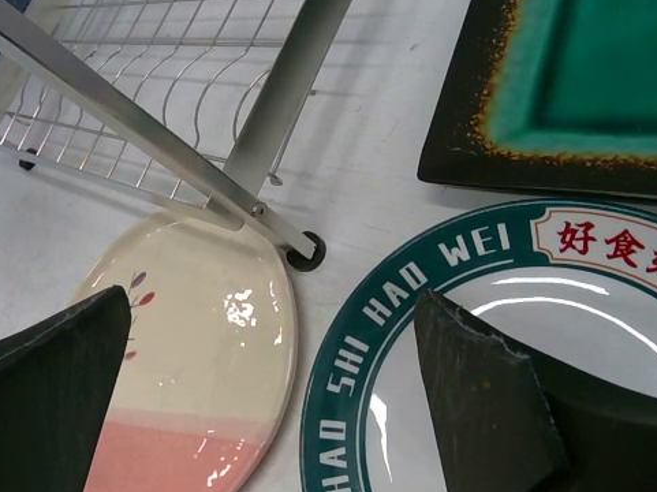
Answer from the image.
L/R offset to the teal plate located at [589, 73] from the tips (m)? 0.148m right
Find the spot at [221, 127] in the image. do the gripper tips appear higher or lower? lower
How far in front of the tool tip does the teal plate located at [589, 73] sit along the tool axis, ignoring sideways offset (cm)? around 14.5cm
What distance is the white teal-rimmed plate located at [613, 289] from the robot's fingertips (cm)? around 15.3cm
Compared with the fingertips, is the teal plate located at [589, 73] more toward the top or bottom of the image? top
